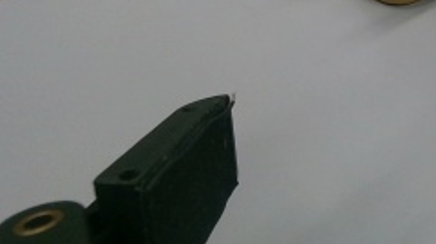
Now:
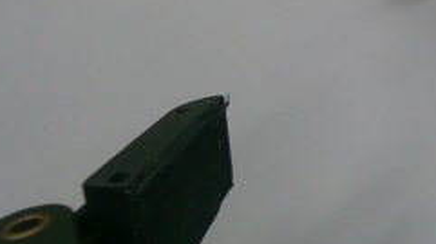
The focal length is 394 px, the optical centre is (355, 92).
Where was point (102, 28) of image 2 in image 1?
[87, 48]
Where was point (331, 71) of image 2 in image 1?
[310, 94]
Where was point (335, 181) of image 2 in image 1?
[306, 208]
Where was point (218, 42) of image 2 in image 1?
[200, 63]
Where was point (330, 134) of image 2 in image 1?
[304, 159]
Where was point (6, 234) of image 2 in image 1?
on the gripper
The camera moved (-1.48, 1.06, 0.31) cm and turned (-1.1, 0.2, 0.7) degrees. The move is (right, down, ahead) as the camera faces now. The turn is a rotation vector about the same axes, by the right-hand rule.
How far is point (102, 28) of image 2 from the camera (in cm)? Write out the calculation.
In image 1: (87, 48)
Lens distortion: small
With the camera's turn undone = (87, 48) rotated by (1.1, -0.2, -0.7) degrees = (84, 44)
Shift in x = 84 − 102 = -18 px
Pixels from centre = 84 − 355 = -271 px
Depth = (focal length × move right − pixels from centre × move ahead) ÷ shift = (394 × (-1.48) − (-271) × 0.31) ÷ (-18) = (-583.12 − (-84.01)) ÷ (-18) = -499.11 ÷ (-18) = 27.7 cm
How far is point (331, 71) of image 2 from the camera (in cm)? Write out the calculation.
In image 1: (310, 94)
Lens distortion: small
With the camera's turn undone = (310, 94) rotated by (1.1, -0.2, -0.7) degrees = (309, 87)
Shift in x = 309 − 331 = -22 px
Pixels from centre = 309 − 355 = -46 px
Depth = (focal length × move right − pixels from centre × move ahead) ÷ shift = (394 × (-1.48) − (-46) × 0.31) ÷ (-22) = (-583.12 − (-14.26)) ÷ (-22) = -568.86 ÷ (-22) = 25.9 cm
